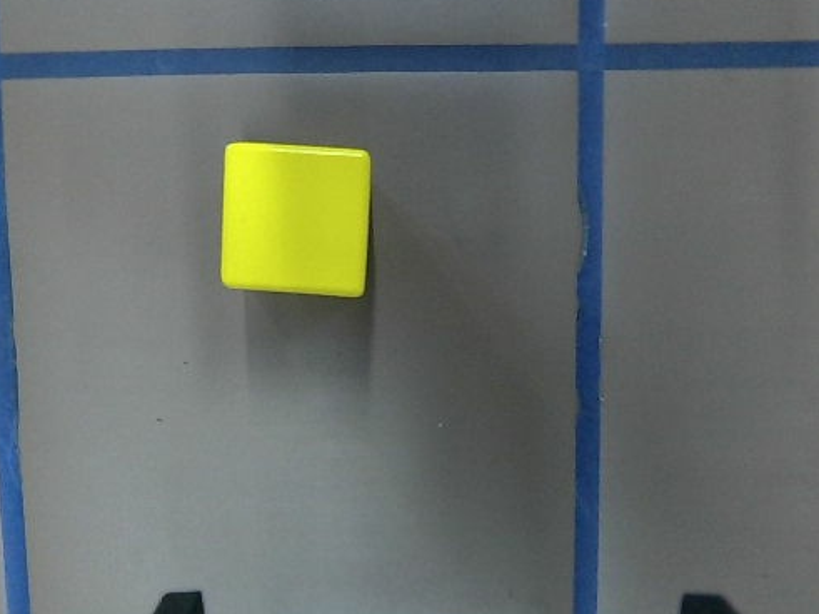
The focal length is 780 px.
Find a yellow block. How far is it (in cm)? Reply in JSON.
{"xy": [296, 199], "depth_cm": 26.4}
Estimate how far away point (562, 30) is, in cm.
30.6
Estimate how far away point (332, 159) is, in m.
0.262
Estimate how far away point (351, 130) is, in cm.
31.2
